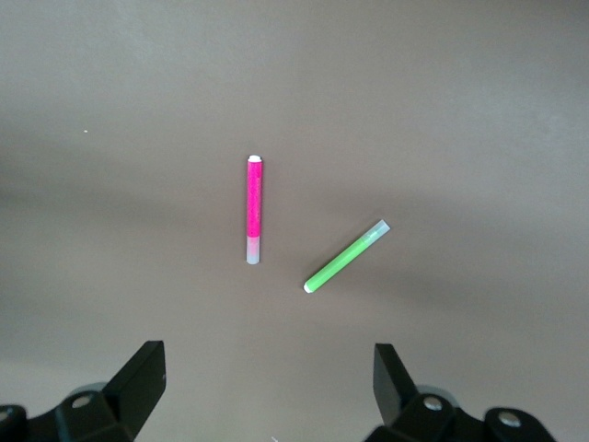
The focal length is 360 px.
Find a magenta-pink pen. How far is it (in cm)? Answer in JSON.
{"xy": [254, 161], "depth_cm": 40.4}
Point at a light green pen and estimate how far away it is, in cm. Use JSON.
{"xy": [381, 227], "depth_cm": 43.4}
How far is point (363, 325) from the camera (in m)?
0.48
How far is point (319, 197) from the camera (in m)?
0.43
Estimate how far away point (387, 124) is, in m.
0.40
